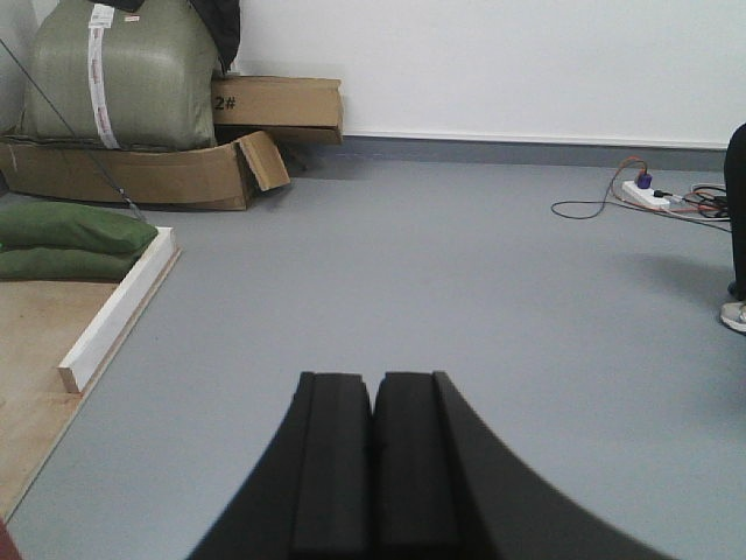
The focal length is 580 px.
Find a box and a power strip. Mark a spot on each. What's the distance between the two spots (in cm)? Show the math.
Box: pixel (298, 110), depth ≈ 222.8 cm
Power strip: pixel (638, 195), depth ≈ 228.9 cm
Offset across the image ≈ 137.0 cm
Depth offset = 228.9 − 222.8 = 6.1 cm
Total distance = √(offset across the image² + depth offset²) = √(137.0² + 6.1²) = 137.1 cm
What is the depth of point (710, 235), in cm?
206.6
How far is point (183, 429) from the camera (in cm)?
126.8
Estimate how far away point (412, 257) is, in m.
1.91
